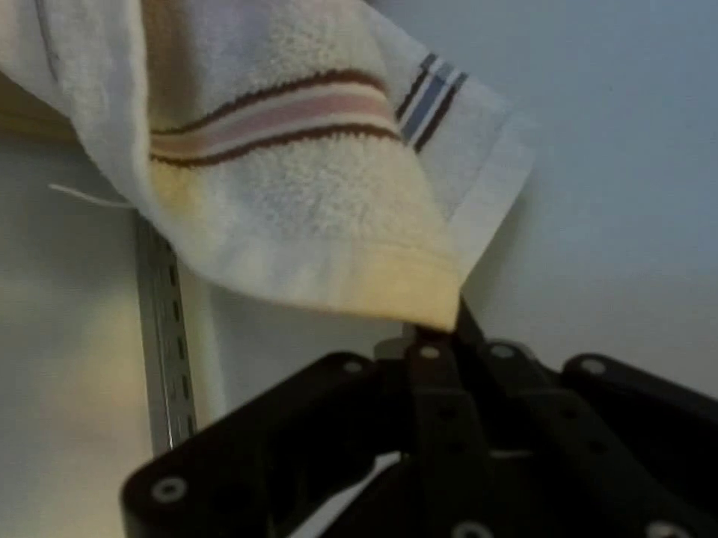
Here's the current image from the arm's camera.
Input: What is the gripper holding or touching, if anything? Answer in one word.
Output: Towel
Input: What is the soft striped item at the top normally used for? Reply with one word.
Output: Drying
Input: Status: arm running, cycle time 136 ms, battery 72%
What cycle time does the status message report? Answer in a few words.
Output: 136 ms
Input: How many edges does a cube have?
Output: A cube has 12 edges.
Input: Distance from the point at <443, 509> to the slotted metal rail at <166, 336>? Answer in millimetres. Leave out the unit.
Output: 434
Input: Which of the two, the slotted metal rail at <166, 336> or the point at <0, 373>, is further from the camera?
Output: slotted metal rail at <166, 336>
Input: For my depth test, please say which of the point at <483, 462> and the point at <24, 160> is the farther object.
Output: point at <24, 160>
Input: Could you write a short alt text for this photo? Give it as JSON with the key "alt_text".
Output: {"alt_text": "A black gripper at the corner of a pale striped towel, with a white surface and a slotted metal strip behind."}
